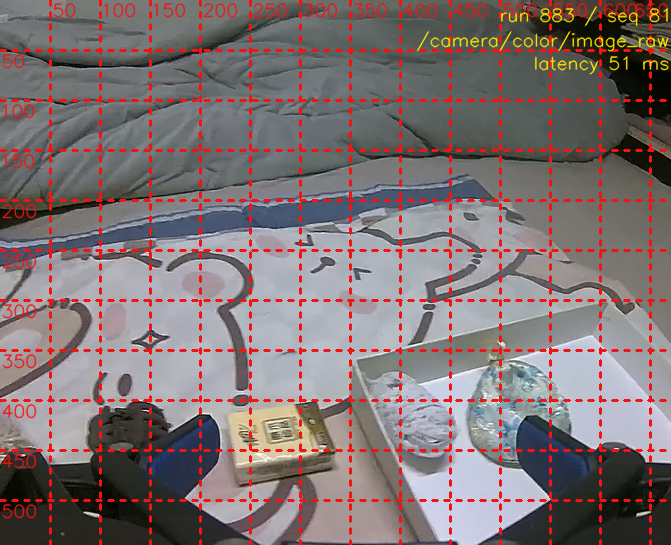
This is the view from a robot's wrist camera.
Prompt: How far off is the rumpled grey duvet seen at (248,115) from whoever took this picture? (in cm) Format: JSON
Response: {"value_cm": 72.2}

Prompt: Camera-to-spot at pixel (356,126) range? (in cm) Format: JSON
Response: {"value_cm": 78.8}

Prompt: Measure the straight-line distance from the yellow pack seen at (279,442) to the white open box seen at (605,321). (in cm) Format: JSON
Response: {"value_cm": 38.5}

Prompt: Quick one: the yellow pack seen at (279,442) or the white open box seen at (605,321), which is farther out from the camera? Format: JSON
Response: {"value": "white open box"}

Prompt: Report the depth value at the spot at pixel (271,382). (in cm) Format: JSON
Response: {"value_cm": 38.3}

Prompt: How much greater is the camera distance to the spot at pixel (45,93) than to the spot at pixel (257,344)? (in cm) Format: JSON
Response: {"value_cm": 20.7}

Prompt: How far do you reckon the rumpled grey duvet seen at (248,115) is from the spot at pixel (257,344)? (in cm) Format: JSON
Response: {"value_cm": 45.7}

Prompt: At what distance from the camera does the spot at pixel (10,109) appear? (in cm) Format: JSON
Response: {"value_cm": 55.3}

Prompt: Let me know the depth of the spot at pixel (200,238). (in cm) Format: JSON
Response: {"value_cm": 52.6}

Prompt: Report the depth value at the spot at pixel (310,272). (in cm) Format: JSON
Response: {"value_cm": 51.9}

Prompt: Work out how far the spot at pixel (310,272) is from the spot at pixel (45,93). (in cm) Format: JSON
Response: {"value_cm": 58.8}

